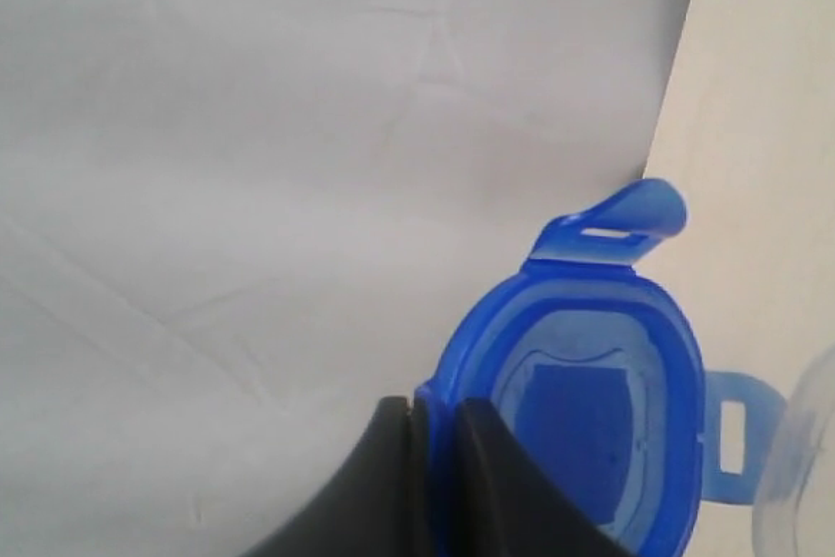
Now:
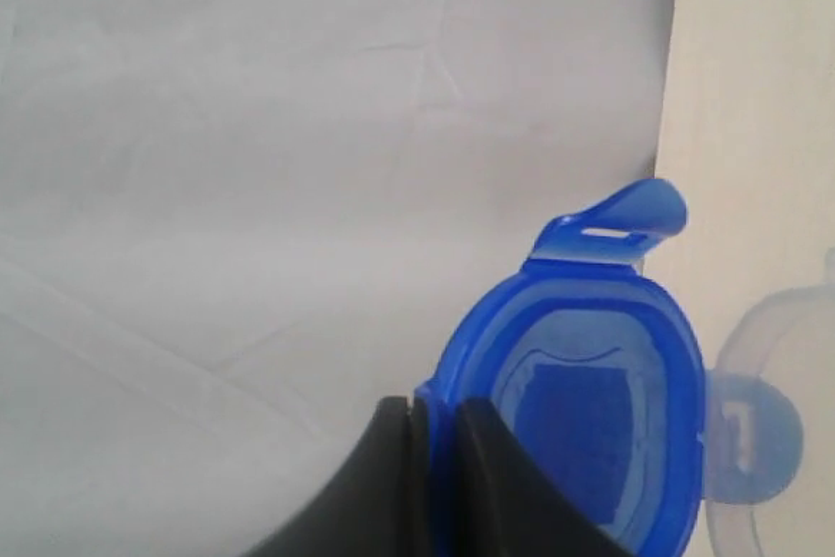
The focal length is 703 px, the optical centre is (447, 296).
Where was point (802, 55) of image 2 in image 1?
[814, 83]
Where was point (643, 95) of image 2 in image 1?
[642, 99]
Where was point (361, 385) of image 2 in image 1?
[325, 360]
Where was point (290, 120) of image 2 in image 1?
[282, 73]
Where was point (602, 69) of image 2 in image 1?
[605, 67]
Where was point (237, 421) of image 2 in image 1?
[190, 384]
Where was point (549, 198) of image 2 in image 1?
[537, 191]
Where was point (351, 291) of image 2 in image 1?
[326, 261]
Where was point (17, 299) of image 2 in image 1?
out of view
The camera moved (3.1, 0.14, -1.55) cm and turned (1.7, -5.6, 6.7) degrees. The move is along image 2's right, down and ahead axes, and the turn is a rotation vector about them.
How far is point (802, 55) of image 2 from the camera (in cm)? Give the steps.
In image 1: (814, 83)
Lens distortion: small
Without the rotation = (814, 83) rotated by (-1.7, 5.6, -6.7) degrees = (874, 47)
Disparity in x = 874 - 802 = 72 px
Pixels from centre = 874 - 447 = 427 px
Depth = (focal length * move right - pixels from centre * move ahead) / disparity = (703 * 3.1 - 427 * (-1.55)) / 72 = (2179.3 - (-661.85)) / 72 = 2841.15 / 72 = 39.5 cm
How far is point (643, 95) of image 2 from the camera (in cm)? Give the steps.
In image 1: (642, 99)
Lens distortion: small
Without the rotation = (642, 99) rotated by (-1.7, 5.6, -6.7) degrees = (692, 90)
Disparity in x = 692 - 643 = 49 px
Pixels from centre = 692 - 447 = 245 px
Depth = (focal length * move right - pixels from centre * move ahead) / disparity = (703 * 3.1 - 245 * (-1.55)) / 49 = (2179.3 - (-379.75)) / 49 = 2559.05 / 49 = 52.2 cm
